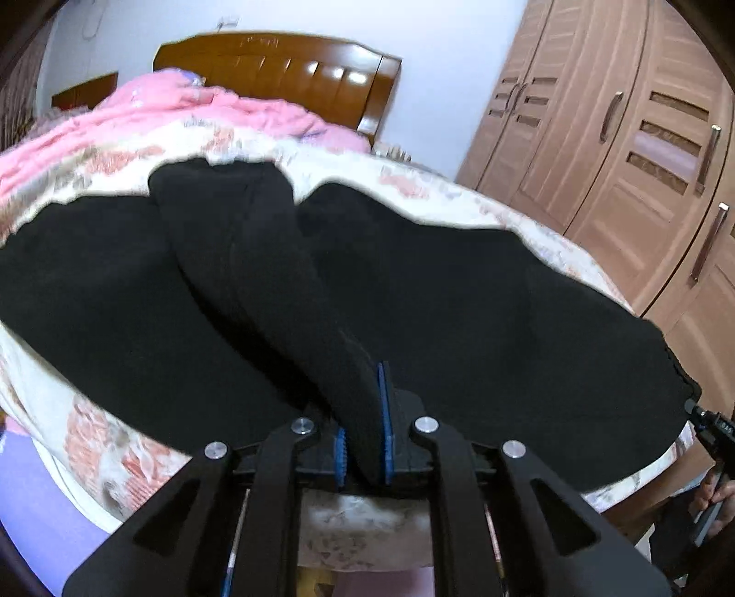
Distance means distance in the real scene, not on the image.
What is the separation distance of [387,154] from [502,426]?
1.714m

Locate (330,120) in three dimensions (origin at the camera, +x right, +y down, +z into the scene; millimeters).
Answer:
(-204, -1039, 1358)

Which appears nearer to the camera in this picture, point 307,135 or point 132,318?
point 132,318

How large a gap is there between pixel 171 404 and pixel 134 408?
0.020 meters

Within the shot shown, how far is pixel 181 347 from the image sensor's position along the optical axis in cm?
11.2

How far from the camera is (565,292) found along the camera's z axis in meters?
0.254

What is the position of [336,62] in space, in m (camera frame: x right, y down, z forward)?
(-0.175, -1.384, 1.182)

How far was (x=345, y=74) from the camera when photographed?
1221 millimetres

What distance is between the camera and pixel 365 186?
1.194 ft

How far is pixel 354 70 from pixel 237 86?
27.58 inches

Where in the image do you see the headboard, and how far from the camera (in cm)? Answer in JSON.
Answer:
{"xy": [285, 69], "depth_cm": 117.8}

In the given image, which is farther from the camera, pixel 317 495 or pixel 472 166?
pixel 472 166

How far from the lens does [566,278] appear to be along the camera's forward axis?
11.10 inches

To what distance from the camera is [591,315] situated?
0.240 metres

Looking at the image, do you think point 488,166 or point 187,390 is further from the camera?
point 488,166

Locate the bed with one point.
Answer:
(138, 441)

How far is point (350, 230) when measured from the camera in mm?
195

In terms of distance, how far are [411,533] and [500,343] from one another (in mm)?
128

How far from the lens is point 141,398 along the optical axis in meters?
0.091
